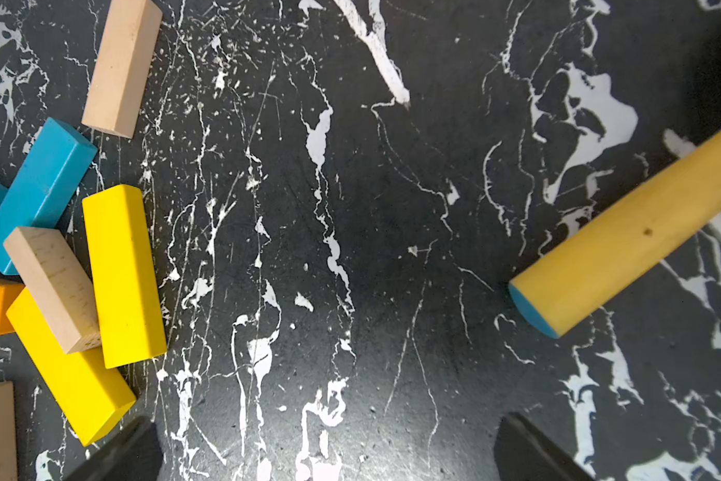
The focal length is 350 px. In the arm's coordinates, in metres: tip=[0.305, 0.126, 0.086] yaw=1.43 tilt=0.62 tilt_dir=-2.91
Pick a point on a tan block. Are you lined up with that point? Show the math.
Tan block: pixel (121, 71)
Where the gripper would land if lowered straight down: (370, 364)
Offset right in the picture ≈ -0.142 m
Offset up in the picture ≈ 0.148 m
Picture right, in the arm's axes = (cos(yaw), sin(yaw)) = (cos(1.43), sin(1.43)) = (0.140, 0.990)
Picture up, in the arm's axes = (-sin(yaw), cos(yaw)) = (-0.990, 0.140)
Move = offset right × picture right + offset up × picture up = -0.142 × (0.140, 0.990) + 0.148 × (-0.990, 0.140) = (-0.166, -0.120) m
New position = tip + move = (0.305, 0.126) + (-0.166, -0.120) = (0.139, 0.006) m
Length of the move = √((-0.166)² + (-0.120)²) = 0.205 m
Lined up (within 0.02 m)? 0.205 ≥ 0.02, so no
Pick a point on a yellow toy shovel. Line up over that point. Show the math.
Yellow toy shovel: pixel (635, 234)
Where the gripper would land if lowered straight down: (370, 364)
Offset right in the picture ≈ 0.096 m
Offset up in the picture ≈ 0.054 m
Picture right, in the arm's axes = (cos(yaw), sin(yaw)) = (cos(1.43), sin(1.43)) = (0.140, 0.990)
Picture up, in the arm's axes = (-sin(yaw), cos(yaw)) = (-0.990, 0.140)
Move = offset right × picture right + offset up × picture up = 0.096 × (0.140, 0.990) + 0.054 × (-0.990, 0.140) = (-0.040, 0.103) m
New position = tip + move = (0.305, 0.126) + (-0.040, 0.103) = (0.265, 0.229) m
Length of the move = √((-0.040)² + 0.103²) = 0.110 m
Lined up already (within 0.02 m)? 0.110 ≥ 0.02, so no
